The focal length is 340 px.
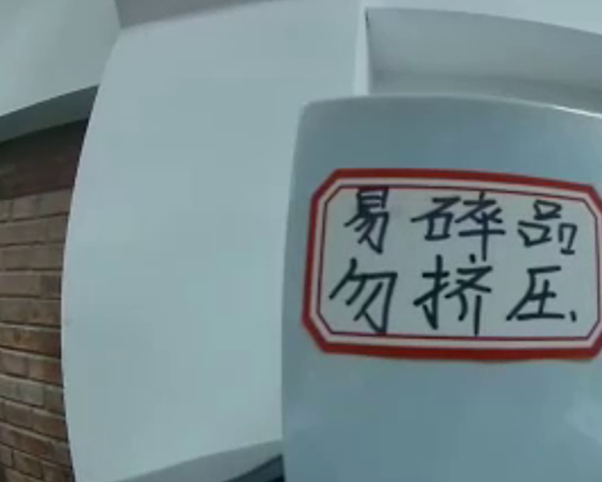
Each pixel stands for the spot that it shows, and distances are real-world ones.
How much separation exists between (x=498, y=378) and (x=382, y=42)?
1.990ft

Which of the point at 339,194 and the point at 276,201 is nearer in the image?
the point at 339,194

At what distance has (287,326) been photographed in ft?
0.272

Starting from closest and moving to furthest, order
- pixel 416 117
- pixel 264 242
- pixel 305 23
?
pixel 416 117 → pixel 264 242 → pixel 305 23

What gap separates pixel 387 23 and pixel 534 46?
0.255 metres

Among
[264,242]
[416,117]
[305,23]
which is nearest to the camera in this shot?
[416,117]

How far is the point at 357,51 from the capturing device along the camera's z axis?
17.29 inches

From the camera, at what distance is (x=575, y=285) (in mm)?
60

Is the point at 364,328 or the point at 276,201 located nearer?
the point at 364,328

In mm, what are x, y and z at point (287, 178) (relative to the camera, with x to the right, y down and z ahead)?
(-17, -73, 417)

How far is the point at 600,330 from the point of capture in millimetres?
56

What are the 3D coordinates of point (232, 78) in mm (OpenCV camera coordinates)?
(-100, -216, 469)

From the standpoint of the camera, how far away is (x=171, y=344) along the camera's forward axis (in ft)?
1.376

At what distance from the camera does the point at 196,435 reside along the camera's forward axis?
391 millimetres

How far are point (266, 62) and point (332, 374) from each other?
473mm

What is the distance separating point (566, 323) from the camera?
5.9 centimetres

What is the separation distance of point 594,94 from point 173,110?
0.760 meters

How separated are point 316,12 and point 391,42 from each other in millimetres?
149

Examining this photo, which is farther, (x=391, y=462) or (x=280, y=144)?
(x=280, y=144)

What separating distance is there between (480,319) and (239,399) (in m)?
0.372

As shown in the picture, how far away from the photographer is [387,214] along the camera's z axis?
7.9 cm

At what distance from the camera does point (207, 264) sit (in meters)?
0.423

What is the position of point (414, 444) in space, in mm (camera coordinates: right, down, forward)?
(22, 46, 66)
